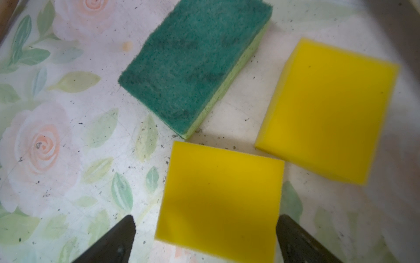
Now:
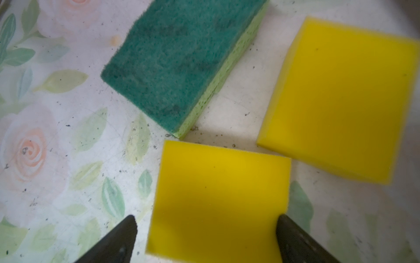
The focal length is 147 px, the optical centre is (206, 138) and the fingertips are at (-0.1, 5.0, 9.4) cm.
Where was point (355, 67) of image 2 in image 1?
[341, 84]
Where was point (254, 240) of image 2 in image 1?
[250, 231]
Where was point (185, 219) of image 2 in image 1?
[191, 211]
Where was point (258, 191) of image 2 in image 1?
[255, 188]
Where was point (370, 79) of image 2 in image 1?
[353, 95]
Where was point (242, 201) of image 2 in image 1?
[241, 196]
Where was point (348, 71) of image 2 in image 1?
[335, 87]
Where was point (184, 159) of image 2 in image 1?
[190, 158]
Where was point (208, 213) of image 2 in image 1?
[211, 207]
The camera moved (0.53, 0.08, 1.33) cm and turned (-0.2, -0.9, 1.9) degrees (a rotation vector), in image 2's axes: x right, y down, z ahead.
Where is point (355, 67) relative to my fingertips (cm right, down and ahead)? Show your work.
In image 1: (341, 84)
Lens distortion: small
With the camera's turn undone = (341, 84) rotated by (0.2, 0.9, -1.9) degrees = (344, 78)
Parallax in x = 344 - 355 = -11 px
Pixels from centre = 344 - 206 = 138 px
Depth = (focal length * move right - pixels from centre * move ahead) / parallax = (147 * 0.53 - 138 * 1.33) / (-11) = (77.91 - 183.54) / (-11) = -105.63 / (-11) = 9.6 cm
Right of the camera ≈ 9.8 cm
Down from the camera ≈ -4.4 cm
From the fingertips = (right, down, depth) - fingertips = (9.8, -4.4, 9.6) - (-0.1, 5.0, 9.4) = (9.9, -9.4, 0.2) cm
If I closed now, would that point be between the fingertips? no
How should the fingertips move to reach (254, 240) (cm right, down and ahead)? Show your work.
In image 1: (250, 231)
Lens distortion: small, but non-square pixels can throw off triangulation
Depth ≈ 9.1 cm
Right of the camera ≈ 3.0 cm
Down from the camera ≈ 5.9 cm
From the fingertips = (right, down, depth) - fingertips = (3.0, 5.9, 9.1) - (-0.1, 5.0, 9.4) = (3.1, 0.9, -0.3) cm
If I closed now, would that point be between the fingertips? maybe
